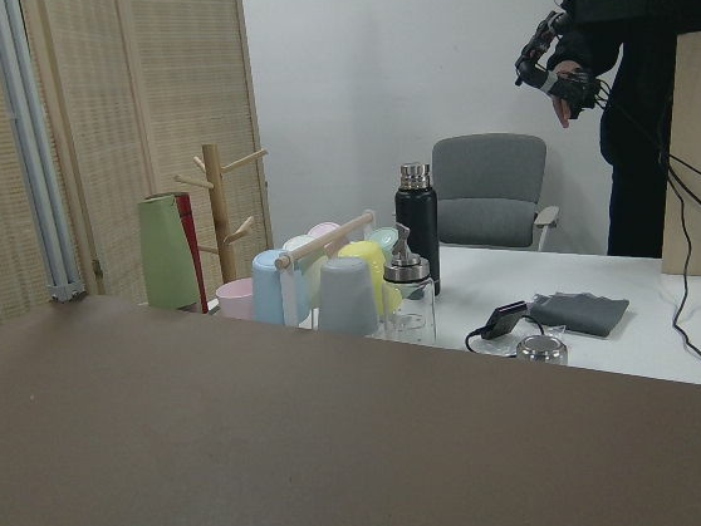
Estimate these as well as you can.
farther object (the surface at (x=509, y=373) | the surface at (x=374, y=21))	the surface at (x=374, y=21)
deeper of the surface at (x=445, y=98) and the surface at (x=494, y=320)	the surface at (x=445, y=98)
range to the surface at (x=676, y=427)	0.42 m
camera-nearest of the surface at (x=13, y=311) and the surface at (x=354, y=25)	the surface at (x=13, y=311)
the surface at (x=494, y=320) to the surface at (x=445, y=98) straight line	1.81 m
